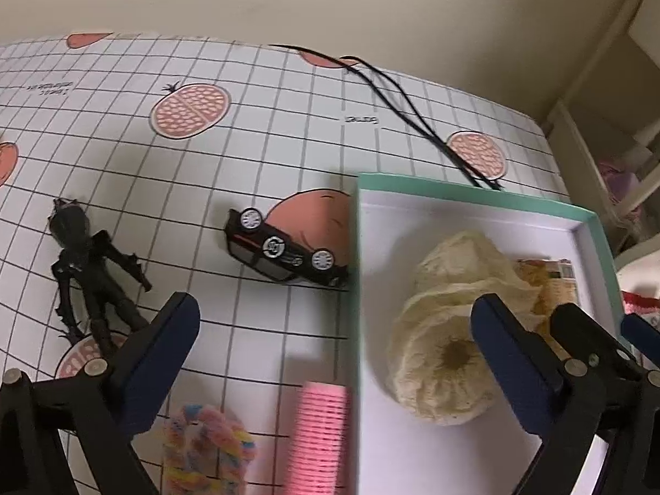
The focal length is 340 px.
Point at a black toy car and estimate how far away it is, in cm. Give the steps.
Position in the image: (256, 244)
Opposite edges: (226, 223), (339, 286)
Size in pixels = sqrt((339 - 226)^2 + (286 - 223)^2) = 129 px
Physical size: about 6.8 cm
Distance from the camera = focal length * physical size / size in pixels = 340 * 6.8 / 129 = 17.9 cm
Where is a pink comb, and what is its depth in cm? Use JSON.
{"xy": [317, 435], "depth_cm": 13.0}
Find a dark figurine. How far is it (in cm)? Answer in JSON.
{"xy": [82, 256], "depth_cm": 14.7}
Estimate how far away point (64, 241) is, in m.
0.147
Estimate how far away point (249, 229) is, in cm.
17.2
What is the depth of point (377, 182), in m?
0.215
